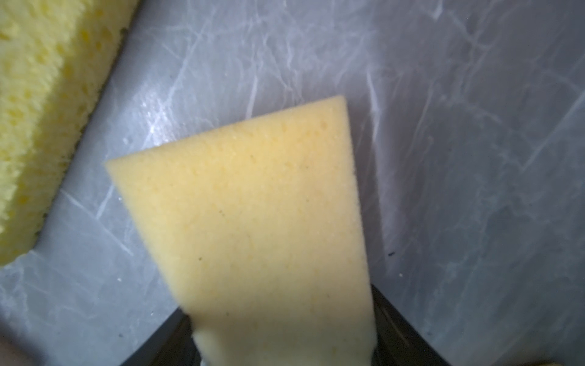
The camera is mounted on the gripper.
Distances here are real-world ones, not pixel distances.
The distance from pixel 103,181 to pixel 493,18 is 16.1 centimeters.
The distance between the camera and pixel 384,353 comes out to 7.8 centimeters.
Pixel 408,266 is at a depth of 9.9 centimeters.
